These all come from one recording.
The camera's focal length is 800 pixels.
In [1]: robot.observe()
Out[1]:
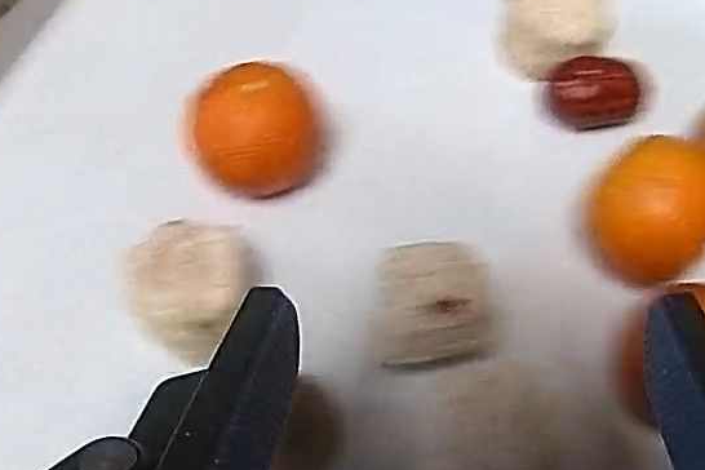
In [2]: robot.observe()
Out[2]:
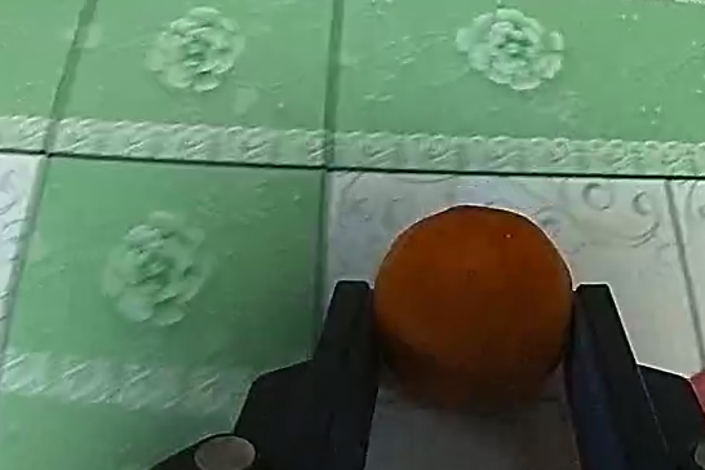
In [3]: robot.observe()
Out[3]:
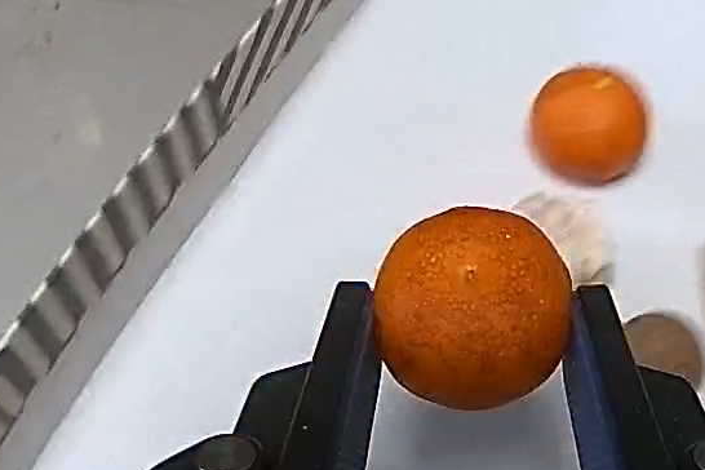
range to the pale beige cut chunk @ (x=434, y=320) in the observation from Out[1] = 15 centimeters
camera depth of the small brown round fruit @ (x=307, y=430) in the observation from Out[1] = 15 centimeters
